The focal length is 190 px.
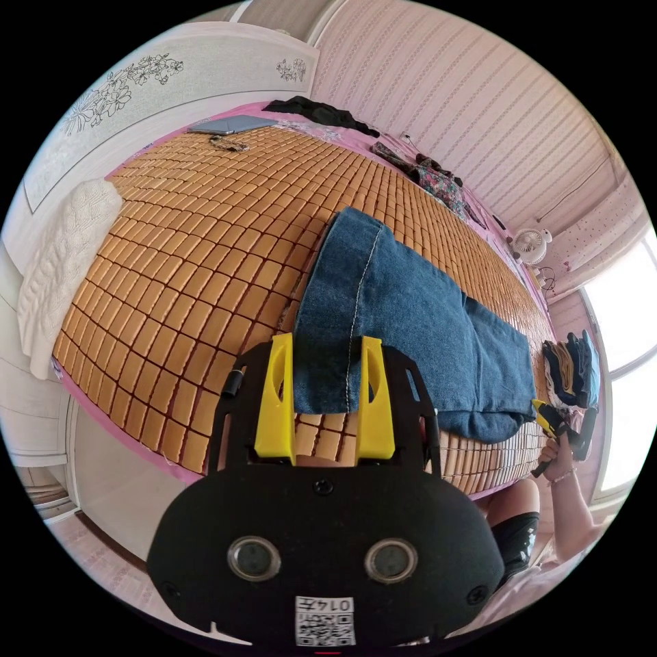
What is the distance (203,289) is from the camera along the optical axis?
19.4 cm

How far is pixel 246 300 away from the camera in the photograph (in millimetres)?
205

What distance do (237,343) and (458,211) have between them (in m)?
0.93

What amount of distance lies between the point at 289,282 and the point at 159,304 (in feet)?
0.53

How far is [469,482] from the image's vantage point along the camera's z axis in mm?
218

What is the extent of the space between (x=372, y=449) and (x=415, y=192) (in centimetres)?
75.2

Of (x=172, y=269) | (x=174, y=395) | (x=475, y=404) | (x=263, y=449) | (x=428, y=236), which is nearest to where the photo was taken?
(x=263, y=449)

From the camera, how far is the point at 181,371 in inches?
6.28

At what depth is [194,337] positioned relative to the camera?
0.571 feet

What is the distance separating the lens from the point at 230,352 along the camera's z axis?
182 millimetres

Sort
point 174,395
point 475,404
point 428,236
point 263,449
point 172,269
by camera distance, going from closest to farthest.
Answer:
point 263,449
point 174,395
point 172,269
point 475,404
point 428,236

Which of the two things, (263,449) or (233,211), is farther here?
(233,211)

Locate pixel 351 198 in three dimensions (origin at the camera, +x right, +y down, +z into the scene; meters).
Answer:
(0.043, -0.292, 0.350)

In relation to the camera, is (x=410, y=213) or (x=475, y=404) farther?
(x=410, y=213)

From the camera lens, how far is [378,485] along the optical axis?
46 millimetres

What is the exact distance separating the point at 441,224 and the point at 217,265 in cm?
61.5

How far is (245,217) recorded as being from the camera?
246mm

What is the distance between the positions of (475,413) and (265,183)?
1.829 feet

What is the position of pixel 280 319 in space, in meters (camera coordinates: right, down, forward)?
(-0.057, -0.017, 0.211)

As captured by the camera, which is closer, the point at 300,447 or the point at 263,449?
the point at 263,449

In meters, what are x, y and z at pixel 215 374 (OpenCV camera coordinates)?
(-0.116, 0.039, 0.171)

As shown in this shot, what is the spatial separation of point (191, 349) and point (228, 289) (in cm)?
8.0

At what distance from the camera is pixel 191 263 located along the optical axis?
0.20 meters
